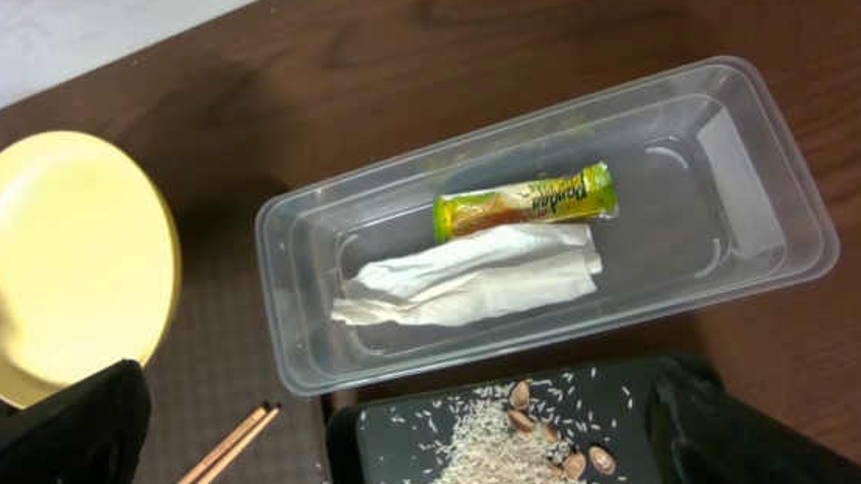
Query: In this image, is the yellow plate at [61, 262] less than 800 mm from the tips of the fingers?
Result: yes
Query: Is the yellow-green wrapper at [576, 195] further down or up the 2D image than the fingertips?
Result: up
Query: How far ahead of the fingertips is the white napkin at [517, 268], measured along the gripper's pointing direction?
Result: roughly 241 mm
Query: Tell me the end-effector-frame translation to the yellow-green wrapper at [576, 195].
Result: right: 132 mm / down: 62 mm / forward: 268 mm
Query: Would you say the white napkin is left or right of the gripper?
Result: right
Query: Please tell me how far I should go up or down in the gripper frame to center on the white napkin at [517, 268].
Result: down: 107 mm
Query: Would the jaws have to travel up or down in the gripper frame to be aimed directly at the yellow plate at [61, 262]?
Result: down
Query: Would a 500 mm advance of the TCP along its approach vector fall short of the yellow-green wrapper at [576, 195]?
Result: no
